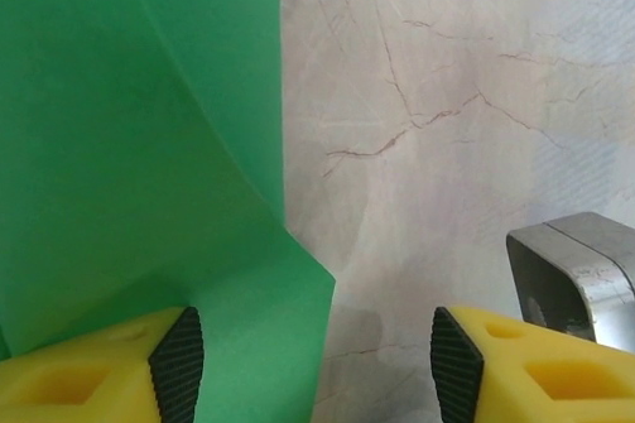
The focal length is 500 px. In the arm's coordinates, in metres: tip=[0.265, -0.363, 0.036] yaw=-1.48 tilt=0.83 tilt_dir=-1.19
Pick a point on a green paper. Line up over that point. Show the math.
Green paper: pixel (106, 206)
Going straight down, the gripper lands at: (257, 299)
Error right in the picture ≈ -0.029 m
Error up in the picture ≈ 0.029 m
Picture right, in the arm's axes = (cos(yaw), sin(yaw)) = (cos(-1.48), sin(-1.48)) = (0.091, -0.996)
Picture up, in the arm's axes = (-sin(yaw), cos(yaw)) = (0.996, 0.091)
Move = error right × picture right + error up × picture up = -0.029 × (0.091, -0.996) + 0.029 × (0.996, 0.091) = (0.026, 0.032) m
Target = tip + move = (0.265, -0.363) + (0.026, 0.032) = (0.291, -0.331) m
Distance to move = √(0.026² + 0.032²) = 0.041 m
Already lined up (within 0.02 m)? 0.041 ≥ 0.02, so no
